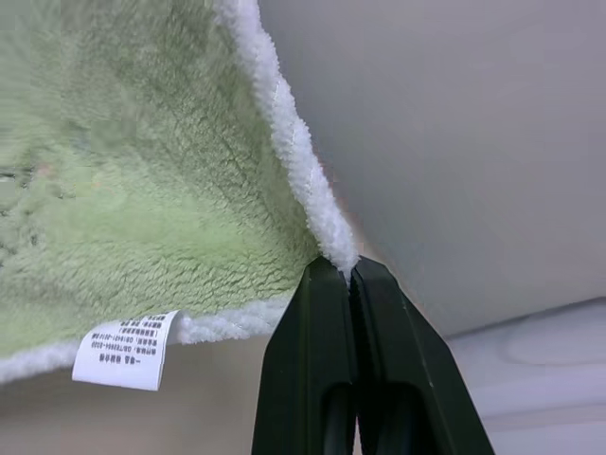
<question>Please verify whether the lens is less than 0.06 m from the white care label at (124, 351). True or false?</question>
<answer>False.</answer>
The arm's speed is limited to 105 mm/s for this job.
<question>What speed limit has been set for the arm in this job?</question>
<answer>105 mm/s</answer>
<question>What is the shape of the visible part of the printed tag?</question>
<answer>The visible part of the printed tag is roughly rectangular.</answer>
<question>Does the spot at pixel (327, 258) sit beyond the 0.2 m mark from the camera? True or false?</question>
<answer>False.</answer>
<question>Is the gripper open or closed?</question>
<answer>Closed on the cloth</answer>
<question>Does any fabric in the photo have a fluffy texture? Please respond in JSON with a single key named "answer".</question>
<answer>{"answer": "yes"}</answer>
